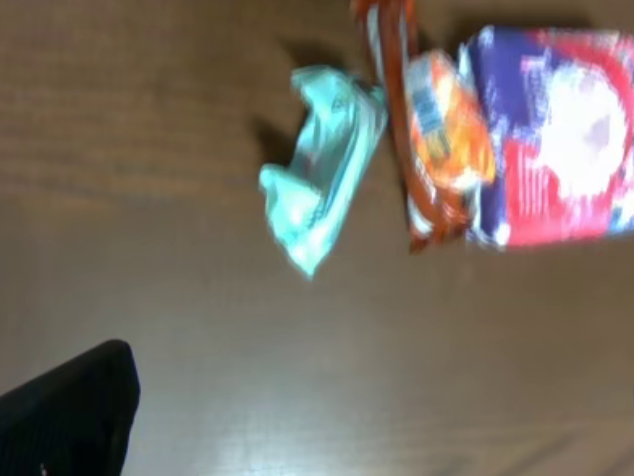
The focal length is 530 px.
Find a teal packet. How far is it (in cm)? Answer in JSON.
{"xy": [309, 187], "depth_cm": 28.8}
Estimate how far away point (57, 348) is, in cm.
29.2
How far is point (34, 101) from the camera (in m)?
0.297
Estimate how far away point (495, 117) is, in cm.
31.3
